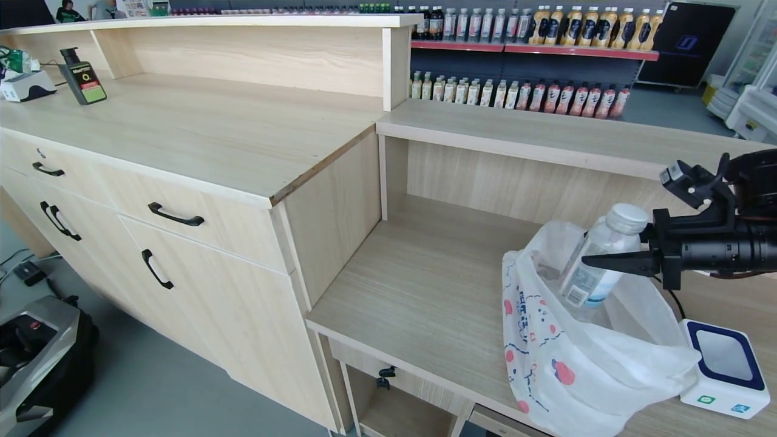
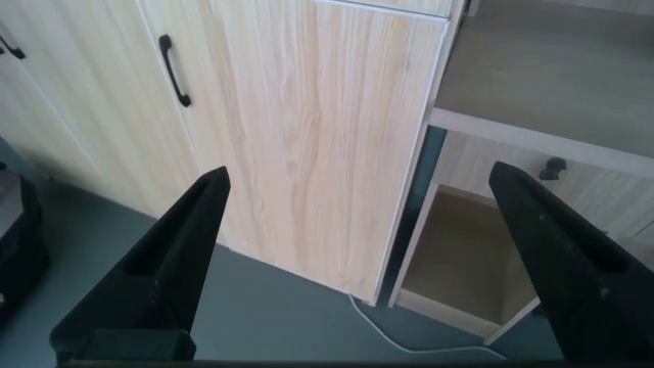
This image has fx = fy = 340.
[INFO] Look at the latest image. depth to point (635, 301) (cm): 7.1
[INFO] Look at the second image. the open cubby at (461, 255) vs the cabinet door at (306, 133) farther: open cubby
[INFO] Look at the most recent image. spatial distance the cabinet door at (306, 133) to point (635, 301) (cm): 50.3
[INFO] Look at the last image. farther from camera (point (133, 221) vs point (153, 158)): point (133, 221)
